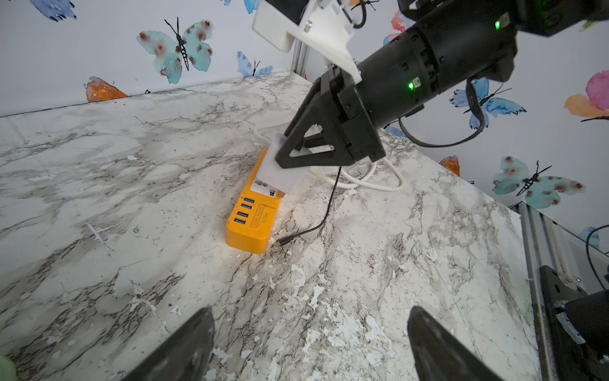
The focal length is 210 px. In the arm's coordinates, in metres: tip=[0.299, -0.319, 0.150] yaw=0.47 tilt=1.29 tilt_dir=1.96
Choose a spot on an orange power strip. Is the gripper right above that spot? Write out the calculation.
Orange power strip: pixel (250, 223)
Spot straight below the gripper: (264, 373)
Gap right in the picture ≈ -0.038 m
Gap up in the picture ≈ 0.115 m
Picture right, in the arm's axes = (cos(yaw), sin(yaw)) = (cos(0.47), sin(0.47)) = (0.892, 0.453)
Picture up, in the arm's axes = (-sin(yaw), cos(yaw)) = (-0.453, 0.892)
Move = gap right × picture right + gap up × picture up = -0.038 × (0.892, 0.453) + 0.115 × (-0.453, 0.892) = (-0.086, 0.085) m
Target = tip + move = (0.299, -0.319) + (-0.086, 0.085) = (0.213, -0.234) m
Length of the move = √((-0.086)² + 0.085²) = 0.121 m
Lined up (within 0.02 m)? 0.121 ≥ 0.02, so no
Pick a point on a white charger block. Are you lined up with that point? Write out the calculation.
White charger block: pixel (282, 179)
Spot straight below the gripper: (264, 373)
Gap right in the picture ≈ -0.013 m, ignoring height (the point only appears right of the landing spot because of the viewpoint)
Gap up in the picture ≈ 0.141 m
Picture right, in the arm's axes = (cos(yaw), sin(yaw)) = (cos(0.47), sin(0.47)) = (0.892, 0.453)
Picture up, in the arm's axes = (-sin(yaw), cos(yaw)) = (-0.453, 0.892)
Move = gap right × picture right + gap up × picture up = -0.013 × (0.892, 0.453) + 0.141 × (-0.453, 0.892) = (-0.075, 0.120) m
Target = tip + move = (0.299, -0.319) + (-0.075, 0.120) = (0.224, -0.199) m
Length of the move = √((-0.075)² + 0.120²) = 0.142 m
Lined up (within 0.02 m)? 0.142 ≥ 0.02, so no
